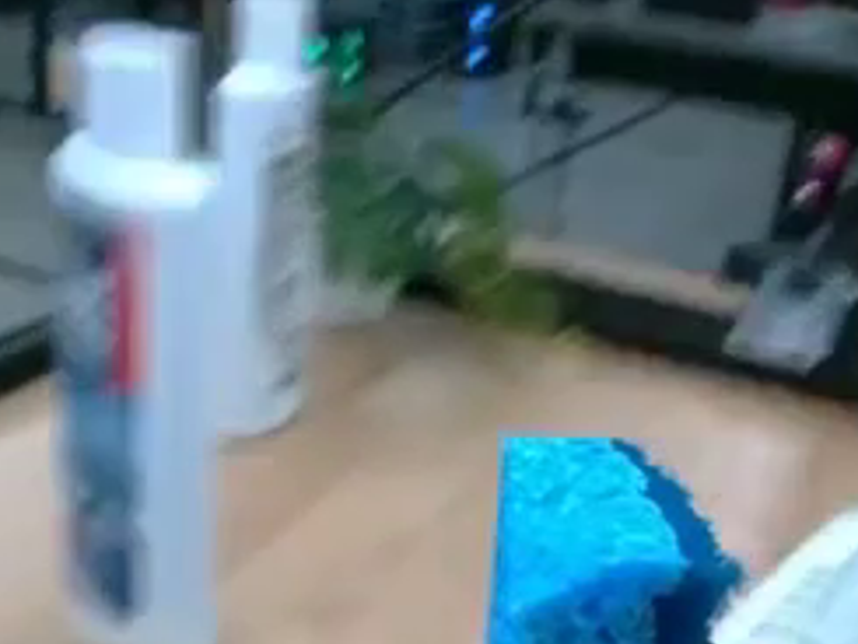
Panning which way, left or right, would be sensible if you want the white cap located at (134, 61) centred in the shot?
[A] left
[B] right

A

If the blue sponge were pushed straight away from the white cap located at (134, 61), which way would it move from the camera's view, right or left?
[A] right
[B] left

A

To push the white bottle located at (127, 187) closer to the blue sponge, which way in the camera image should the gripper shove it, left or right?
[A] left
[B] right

B

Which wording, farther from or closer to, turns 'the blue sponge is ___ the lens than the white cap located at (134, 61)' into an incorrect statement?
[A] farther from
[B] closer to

A

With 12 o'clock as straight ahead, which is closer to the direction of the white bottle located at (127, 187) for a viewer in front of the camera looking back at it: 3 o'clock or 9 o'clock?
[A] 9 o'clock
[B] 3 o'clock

B

